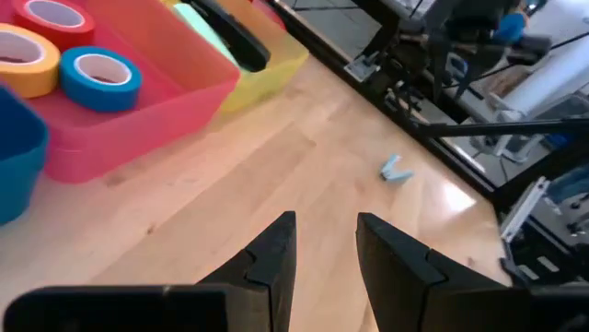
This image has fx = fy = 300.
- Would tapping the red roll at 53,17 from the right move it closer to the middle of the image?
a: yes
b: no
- b
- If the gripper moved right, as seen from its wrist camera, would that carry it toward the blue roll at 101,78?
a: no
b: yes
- a
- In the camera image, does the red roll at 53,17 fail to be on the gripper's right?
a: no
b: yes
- b
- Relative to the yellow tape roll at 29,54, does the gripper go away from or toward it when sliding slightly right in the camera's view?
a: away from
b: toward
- a
